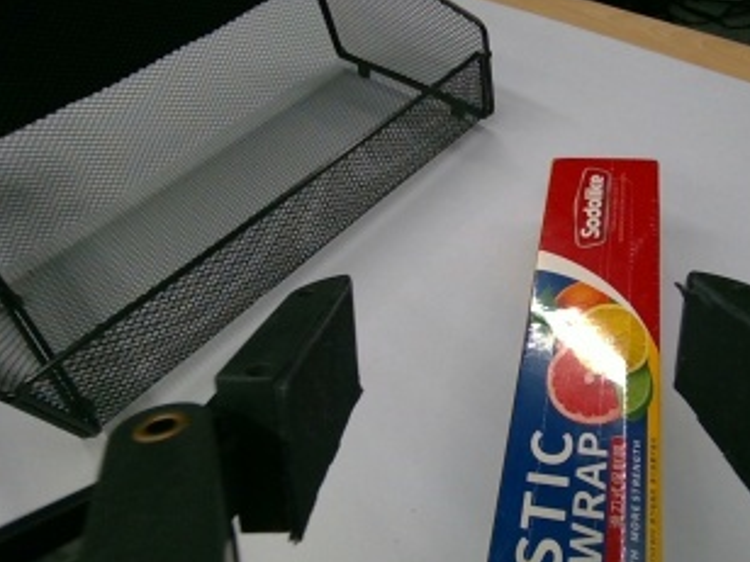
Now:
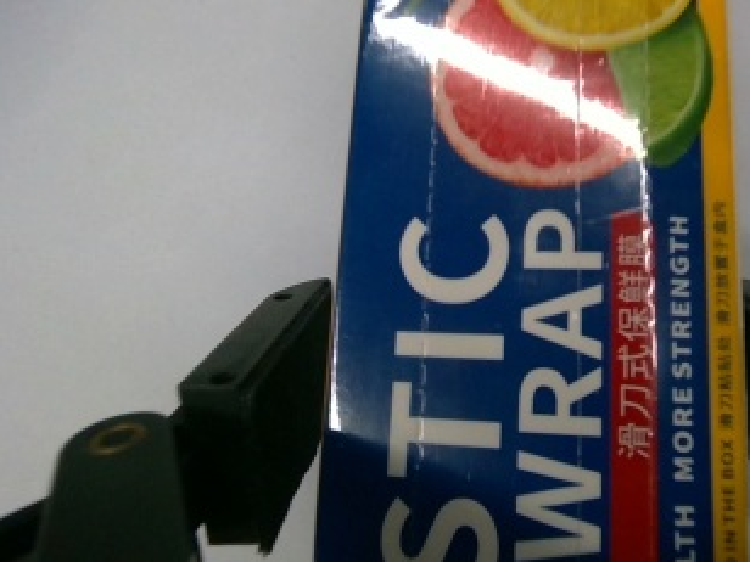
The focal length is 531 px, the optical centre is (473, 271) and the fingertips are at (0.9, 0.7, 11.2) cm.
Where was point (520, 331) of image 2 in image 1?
[575, 476]
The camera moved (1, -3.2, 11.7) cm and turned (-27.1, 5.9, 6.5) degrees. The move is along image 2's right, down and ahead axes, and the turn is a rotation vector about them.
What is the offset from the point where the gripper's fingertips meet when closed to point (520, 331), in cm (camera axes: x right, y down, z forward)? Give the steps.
Same point in image 1: (575, 476)
Lens distortion: small
Corrected for the turn = (575, 476) rotated by (27.1, -5.9, -6.5) degrees = (521, 206)
Shift in y = 206 − 331 = -125 px
Pixels from centre = 206 − 271 = -65 px
Depth = (focal length × move down − pixels from centre × move ahead) / shift = (531 × (-3.2) − (-65) × 11.7) / (-125) = (-1699.2 − (-760.5)) / (-125) = -938.7 / (-125) = 7.5 cm
Right of the camera = (x − centre x) × depth / focal length = (520 − 473) × 7.5 / 531 = 0.7 cm
Down from the camera = (y − centre y) × depth / focal length = (331 − 271) × 7.5 / 531 = 0.8 cm
From the fingertips = (right, down, depth) − fingertips = (0.7, 0.8, 7.5) − (0.9, 0.7, 11.2) = (-0.2, 0.1, -3.7) cm
Between the fingers? maybe
